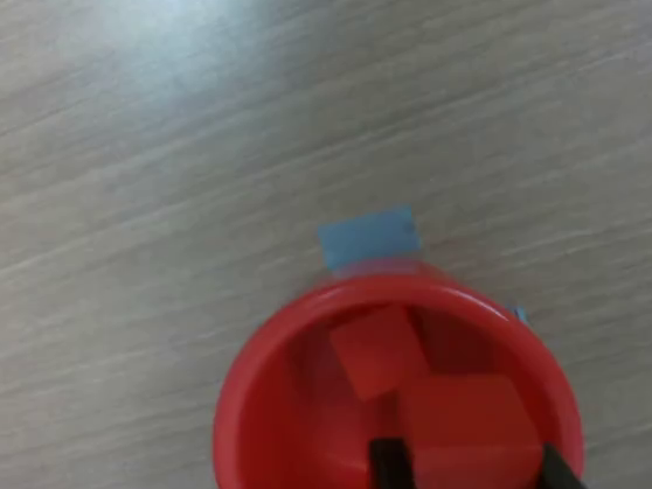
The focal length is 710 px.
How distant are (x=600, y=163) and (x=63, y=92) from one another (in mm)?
186

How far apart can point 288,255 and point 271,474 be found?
3.17 inches

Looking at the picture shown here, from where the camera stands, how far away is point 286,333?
0.18 meters

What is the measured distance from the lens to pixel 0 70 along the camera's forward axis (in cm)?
25.1

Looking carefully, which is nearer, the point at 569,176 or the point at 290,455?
the point at 290,455

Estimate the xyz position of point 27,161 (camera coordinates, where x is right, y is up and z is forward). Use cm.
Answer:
(-10.7, 3.0, 25.6)

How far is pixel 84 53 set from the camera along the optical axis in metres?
0.25

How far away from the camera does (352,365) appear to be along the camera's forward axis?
22.8 cm

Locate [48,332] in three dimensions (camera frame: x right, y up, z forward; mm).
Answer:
(-103, -33, 267)

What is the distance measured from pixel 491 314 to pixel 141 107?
5.66 inches

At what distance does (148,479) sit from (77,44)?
0.532 ft

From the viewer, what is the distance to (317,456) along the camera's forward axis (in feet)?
0.80

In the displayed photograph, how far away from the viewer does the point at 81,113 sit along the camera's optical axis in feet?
0.83

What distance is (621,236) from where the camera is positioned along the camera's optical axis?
0.25m

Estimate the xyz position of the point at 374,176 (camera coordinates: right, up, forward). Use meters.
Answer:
(0.017, 0.024, 0.250)

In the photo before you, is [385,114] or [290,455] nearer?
[290,455]

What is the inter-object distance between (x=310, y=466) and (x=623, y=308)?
12.1cm

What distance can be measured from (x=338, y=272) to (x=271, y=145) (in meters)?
0.05

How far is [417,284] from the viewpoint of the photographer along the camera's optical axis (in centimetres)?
17.8

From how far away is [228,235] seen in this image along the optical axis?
25.6 centimetres

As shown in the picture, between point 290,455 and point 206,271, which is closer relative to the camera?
point 290,455
